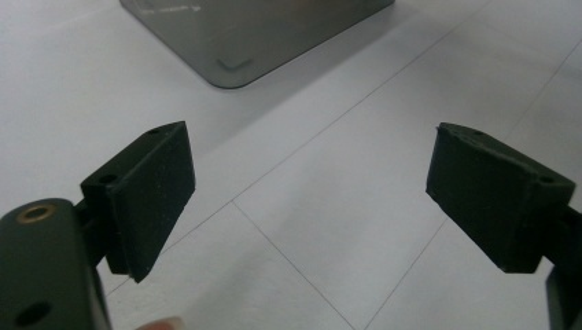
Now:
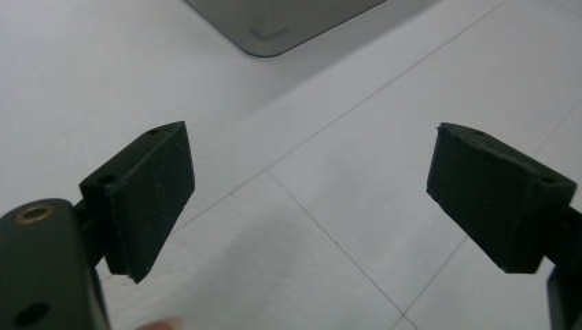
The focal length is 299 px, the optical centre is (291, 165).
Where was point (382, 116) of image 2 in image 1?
[341, 143]
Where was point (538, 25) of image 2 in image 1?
[482, 52]
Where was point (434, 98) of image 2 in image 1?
[390, 124]
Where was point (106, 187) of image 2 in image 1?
on the gripper
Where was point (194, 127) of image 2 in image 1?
hidden
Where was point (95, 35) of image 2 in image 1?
[60, 69]
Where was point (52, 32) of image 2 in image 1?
[15, 66]
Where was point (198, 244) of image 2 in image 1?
[166, 279]
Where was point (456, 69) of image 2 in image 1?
[410, 95]
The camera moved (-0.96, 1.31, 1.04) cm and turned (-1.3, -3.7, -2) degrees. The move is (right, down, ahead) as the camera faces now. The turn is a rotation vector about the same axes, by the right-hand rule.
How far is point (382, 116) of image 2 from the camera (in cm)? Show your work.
Match in image 1: (341, 143)
Lens distortion: small
With the camera's turn undone = (341, 143) rotated by (1.3, 3.7, 2) degrees = (362, 138)
Parallax in y = 138 - 116 = 22 px
Pixels from centre = 138 - 165 = -27 px
Depth = (focal length · move down - pixels from centre · move ahead) / parallax = (299 · 1.31 - (-27) · 1.04) / 22 = (391.69 - (-28.08)) / 22 = 419.77 / 22 = 19.1 cm
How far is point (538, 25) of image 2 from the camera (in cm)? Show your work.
Match in image 1: (482, 52)
Lens distortion: small
With the camera's turn undone = (482, 52) rotated by (1.3, 3.7, 2) degrees = (517, 46)
Parallax in x = 517 - 538 = -21 px
Pixels from centre = 517 - 291 = 226 px
Depth = (focal length · move right - pixels from centre · move ahead) / parallax = (299 · (-0.96) - 226 · 1.04) / (-21) = (-287.04 - 235.04) / (-21) = -522.08 / (-21) = 24.9 cm
